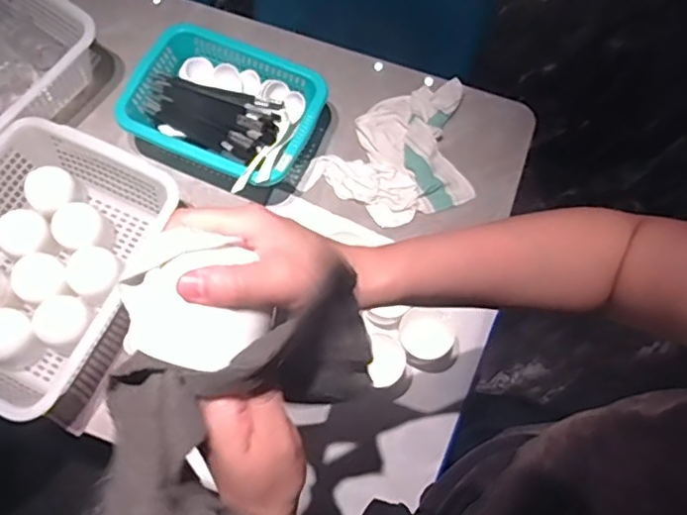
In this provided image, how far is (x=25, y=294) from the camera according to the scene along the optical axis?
80.1 cm

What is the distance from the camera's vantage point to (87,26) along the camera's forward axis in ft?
2.898

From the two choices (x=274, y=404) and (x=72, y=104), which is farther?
(x=72, y=104)

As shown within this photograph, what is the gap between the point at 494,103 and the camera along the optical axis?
959mm

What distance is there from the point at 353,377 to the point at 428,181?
56.3 centimetres

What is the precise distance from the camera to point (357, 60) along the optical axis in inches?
39.32

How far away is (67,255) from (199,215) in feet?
1.925

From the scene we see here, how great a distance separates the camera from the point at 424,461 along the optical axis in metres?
0.772

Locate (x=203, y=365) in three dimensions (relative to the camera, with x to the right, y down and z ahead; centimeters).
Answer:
(-7.2, 5.6, 30.9)

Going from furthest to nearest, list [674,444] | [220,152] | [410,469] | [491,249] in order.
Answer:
[220,152] > [410,469] > [491,249] > [674,444]

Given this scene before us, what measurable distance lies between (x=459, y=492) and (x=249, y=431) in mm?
273

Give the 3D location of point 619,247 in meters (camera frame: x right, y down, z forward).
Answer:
(0.186, -0.007, 0.404)

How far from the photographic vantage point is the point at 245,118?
0.845 m

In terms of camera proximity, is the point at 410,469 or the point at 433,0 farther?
the point at 433,0

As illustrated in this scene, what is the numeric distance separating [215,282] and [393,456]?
0.544 meters

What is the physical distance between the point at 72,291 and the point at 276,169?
0.315 metres

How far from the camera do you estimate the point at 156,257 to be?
331 millimetres

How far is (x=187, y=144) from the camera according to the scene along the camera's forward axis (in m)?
0.831

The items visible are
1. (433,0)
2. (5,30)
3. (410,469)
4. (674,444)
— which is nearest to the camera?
(674,444)

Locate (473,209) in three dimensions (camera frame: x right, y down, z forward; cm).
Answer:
(19.5, -7.2, 89.6)

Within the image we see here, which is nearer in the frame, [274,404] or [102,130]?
[274,404]

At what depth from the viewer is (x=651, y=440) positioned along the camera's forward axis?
0.297 meters

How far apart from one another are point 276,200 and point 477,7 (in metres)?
0.630
